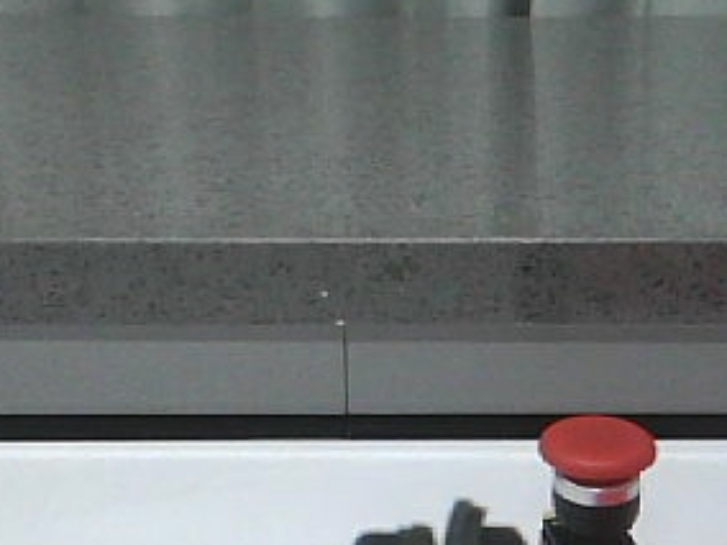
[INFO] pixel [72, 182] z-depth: 0.626 m
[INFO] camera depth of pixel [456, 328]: 0.556 m
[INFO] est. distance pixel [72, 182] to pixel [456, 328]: 0.208 m
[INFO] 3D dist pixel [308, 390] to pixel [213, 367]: 0.044 m
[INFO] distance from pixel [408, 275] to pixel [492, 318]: 0.042 m
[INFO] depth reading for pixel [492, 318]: 0.544 m
